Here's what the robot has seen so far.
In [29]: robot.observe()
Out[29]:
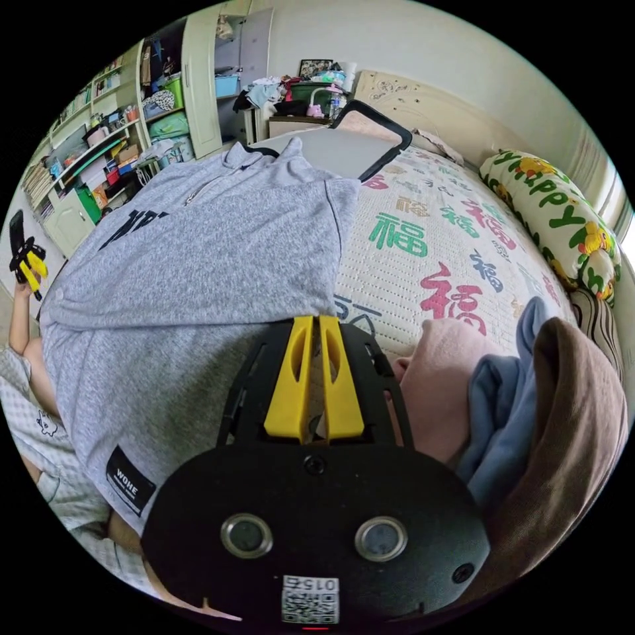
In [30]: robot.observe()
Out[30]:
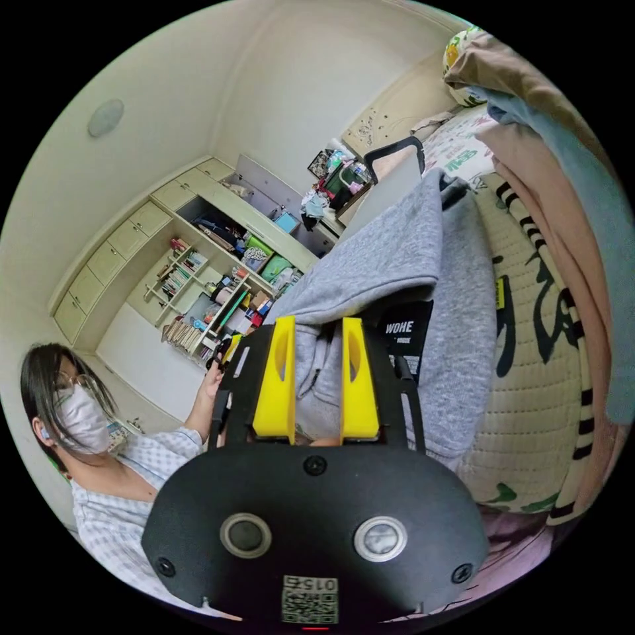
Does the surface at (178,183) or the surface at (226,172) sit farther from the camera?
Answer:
The surface at (226,172)
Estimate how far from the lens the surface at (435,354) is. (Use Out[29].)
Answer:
116 mm
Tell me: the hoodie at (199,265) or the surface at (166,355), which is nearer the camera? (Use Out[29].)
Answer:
The surface at (166,355)
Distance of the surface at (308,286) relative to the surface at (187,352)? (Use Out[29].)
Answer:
141 mm
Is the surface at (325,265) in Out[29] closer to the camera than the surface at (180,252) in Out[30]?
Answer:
Yes
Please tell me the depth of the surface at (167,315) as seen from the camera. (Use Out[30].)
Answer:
2274 mm
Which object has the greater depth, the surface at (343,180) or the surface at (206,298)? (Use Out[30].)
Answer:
The surface at (206,298)
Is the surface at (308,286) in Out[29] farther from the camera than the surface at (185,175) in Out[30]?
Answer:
No
